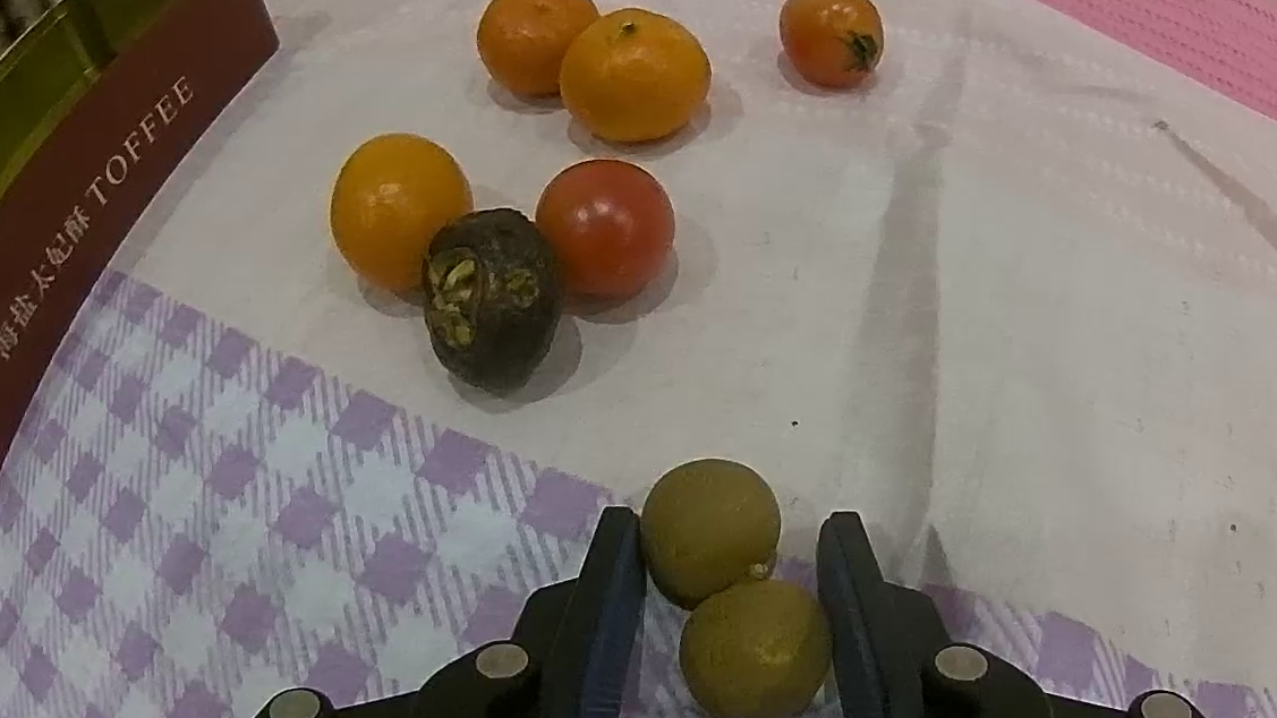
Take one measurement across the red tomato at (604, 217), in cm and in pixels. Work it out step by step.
Actual size ≈ 3.0 cm
Edges: (581, 162), (637, 291)
Size in pixels = √((637 - 581)² + (291 - 162)²) = 141 px
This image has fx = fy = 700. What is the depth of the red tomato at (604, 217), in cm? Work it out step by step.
Depth = focal length · actual size / size in pixels = 700 · 3.0 / 141 = 14.9 cm
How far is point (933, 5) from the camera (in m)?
0.227
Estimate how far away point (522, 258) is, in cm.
12.8
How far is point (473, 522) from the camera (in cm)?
12.8
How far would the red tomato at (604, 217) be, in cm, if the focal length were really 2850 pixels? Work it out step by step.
Depth = focal length · actual size / size in pixels = 2850 · 3.0 / 141 = 60.6 cm
